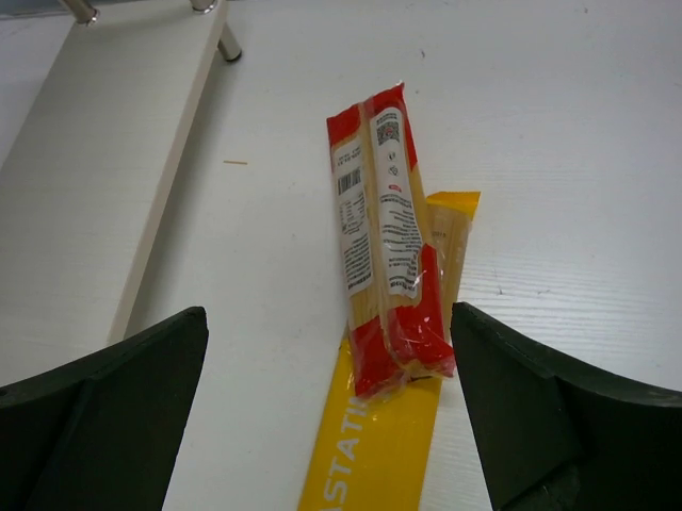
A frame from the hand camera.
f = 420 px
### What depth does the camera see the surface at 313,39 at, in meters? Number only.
0.493

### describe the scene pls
Two long clear-windowed packages, one with red ends and one with yellow, lie overlapping on a white surface. A raised white board with metal posts is on the left, and a thin tan stick lies on the surface. Two dark gripper fingers come in from the bottom corners.

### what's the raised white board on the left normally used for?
Holding or storing things, like a shelf

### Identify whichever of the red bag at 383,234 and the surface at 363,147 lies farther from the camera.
surface at 363,147

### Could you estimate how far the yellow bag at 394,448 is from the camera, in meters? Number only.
0.312

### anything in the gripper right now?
No, it looks empty

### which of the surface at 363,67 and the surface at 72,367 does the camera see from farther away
surface at 363,67

